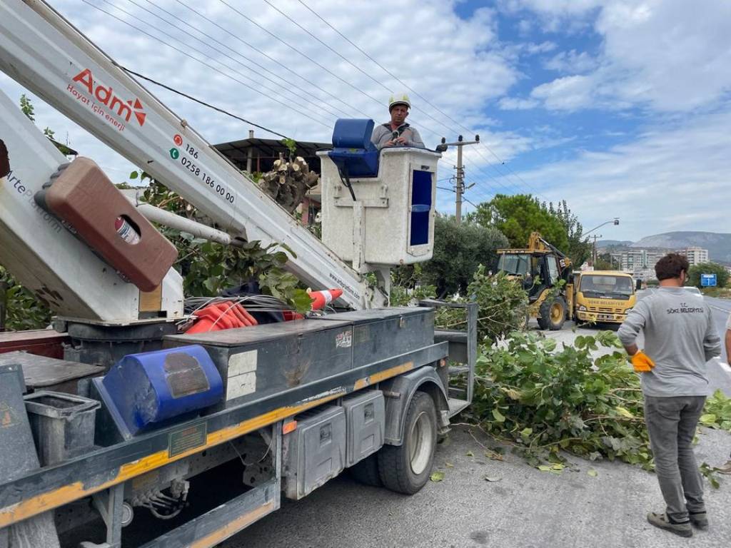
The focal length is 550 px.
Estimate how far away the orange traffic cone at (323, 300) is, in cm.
466.4
